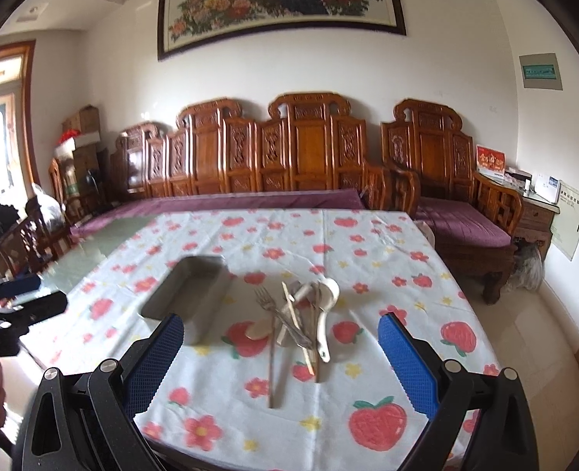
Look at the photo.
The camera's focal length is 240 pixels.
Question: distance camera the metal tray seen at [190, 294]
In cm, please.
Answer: roughly 47.0 cm

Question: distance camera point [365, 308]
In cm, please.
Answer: roughly 41.6 cm

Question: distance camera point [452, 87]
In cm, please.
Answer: roughly 111.6 cm

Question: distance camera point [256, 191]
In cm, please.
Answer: roughly 152.1 cm

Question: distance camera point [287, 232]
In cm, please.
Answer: roughly 71.1 cm

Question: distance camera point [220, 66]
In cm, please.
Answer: roughly 131.2 cm

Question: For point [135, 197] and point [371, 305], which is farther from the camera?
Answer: point [135, 197]

